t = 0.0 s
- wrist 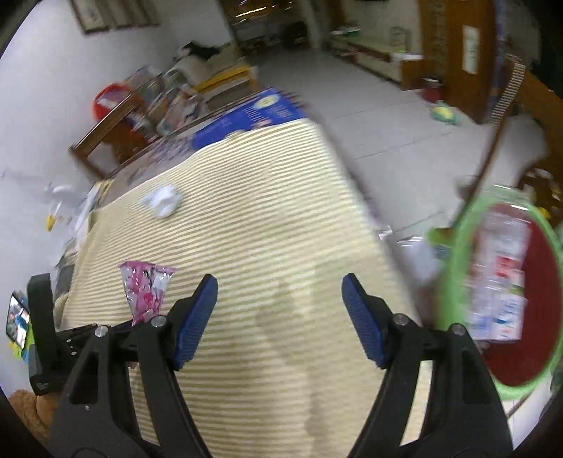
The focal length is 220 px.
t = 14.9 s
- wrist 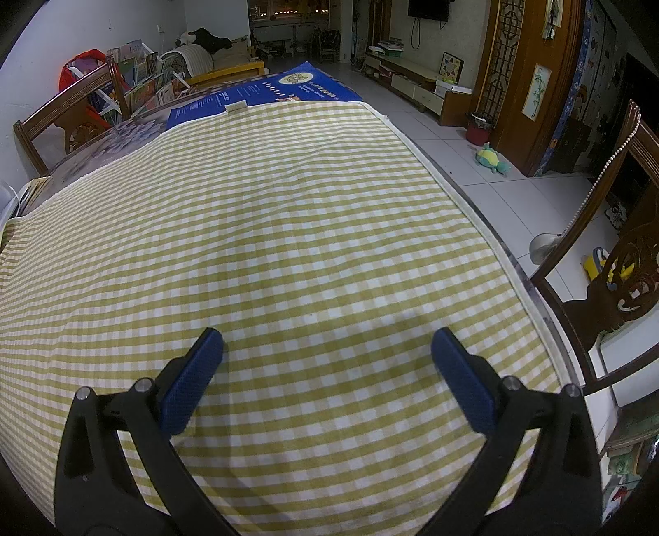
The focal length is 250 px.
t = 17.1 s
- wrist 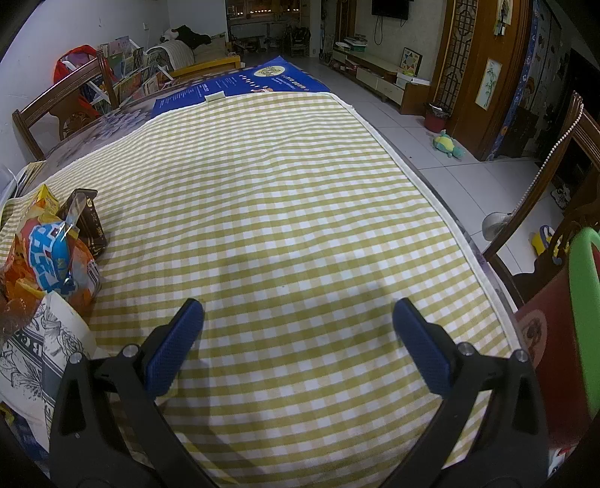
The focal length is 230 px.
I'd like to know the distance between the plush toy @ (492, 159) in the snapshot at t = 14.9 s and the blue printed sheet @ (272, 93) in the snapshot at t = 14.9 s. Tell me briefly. Estimated: 186.6 centimeters.
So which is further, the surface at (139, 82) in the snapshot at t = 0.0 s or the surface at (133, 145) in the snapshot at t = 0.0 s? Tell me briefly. It's the surface at (139, 82) in the snapshot at t = 0.0 s.
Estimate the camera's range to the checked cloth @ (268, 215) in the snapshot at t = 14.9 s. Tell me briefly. I'd estimate 15.9 centimeters.
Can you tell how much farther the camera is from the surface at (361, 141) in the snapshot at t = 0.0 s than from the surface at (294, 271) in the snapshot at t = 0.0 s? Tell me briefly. The surface at (361, 141) in the snapshot at t = 0.0 s sits 119.8 centimeters further back.
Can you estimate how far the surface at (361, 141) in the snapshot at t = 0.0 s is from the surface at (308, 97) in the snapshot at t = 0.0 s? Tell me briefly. About 99.5 centimeters.
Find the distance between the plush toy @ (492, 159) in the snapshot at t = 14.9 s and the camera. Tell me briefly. Roughly 151.1 centimeters from the viewpoint.
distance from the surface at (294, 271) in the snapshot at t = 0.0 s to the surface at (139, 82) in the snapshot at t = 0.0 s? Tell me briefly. 165.5 centimeters
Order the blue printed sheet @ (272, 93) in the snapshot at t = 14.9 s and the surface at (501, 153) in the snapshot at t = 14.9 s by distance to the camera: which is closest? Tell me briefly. The blue printed sheet @ (272, 93) in the snapshot at t = 14.9 s is closest.
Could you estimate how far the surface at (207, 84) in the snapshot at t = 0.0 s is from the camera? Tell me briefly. Close to 159.6 centimeters.
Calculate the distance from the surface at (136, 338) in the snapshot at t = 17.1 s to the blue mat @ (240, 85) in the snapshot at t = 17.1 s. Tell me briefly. Around 35.3 centimeters.
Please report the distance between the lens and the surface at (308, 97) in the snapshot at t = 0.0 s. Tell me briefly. Close to 204.9 centimeters.
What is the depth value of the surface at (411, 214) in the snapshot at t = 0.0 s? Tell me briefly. Close to 103.5 centimeters.
